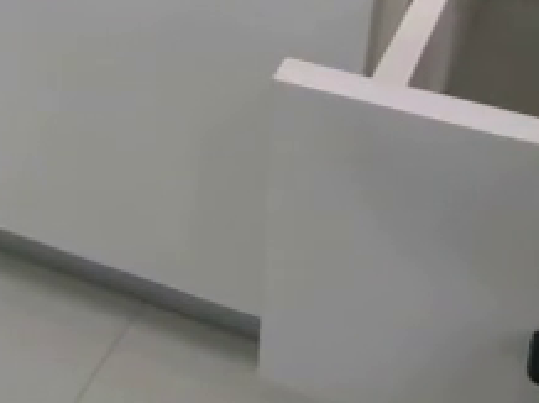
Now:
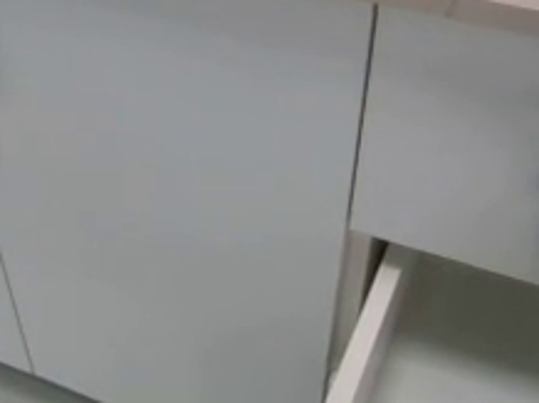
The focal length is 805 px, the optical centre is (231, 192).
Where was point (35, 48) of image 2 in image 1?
out of view
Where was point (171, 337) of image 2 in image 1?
[154, 134]
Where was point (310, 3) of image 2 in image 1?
out of view
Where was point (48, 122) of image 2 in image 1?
out of view
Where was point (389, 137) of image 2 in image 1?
out of view
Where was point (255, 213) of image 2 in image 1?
out of view
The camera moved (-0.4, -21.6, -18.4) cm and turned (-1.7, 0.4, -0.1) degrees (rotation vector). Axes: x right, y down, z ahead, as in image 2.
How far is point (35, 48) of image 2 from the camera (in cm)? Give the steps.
Match in image 1: out of view, so can't triangulate
Depth ≈ 64.8 cm
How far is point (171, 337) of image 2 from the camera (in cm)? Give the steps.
Match in image 1: (154, 134)
Lens distortion: small
Without the rotation = (154, 134) rotated by (1.7, -0.4, 0.1) degrees = (148, 110)
Parallax in y = 110 - 337 = -227 px
Pixels from centre = 110 - 192 = -82 px
Depth = (focal length * move down - pixels from centre * move ahead) / parallax = (805 * (-21.6) - (-82) * (-18.4)) / (-227) = (-17388 - 1508.8) / (-227) = -18896.8 / (-227) = 83.2 cm
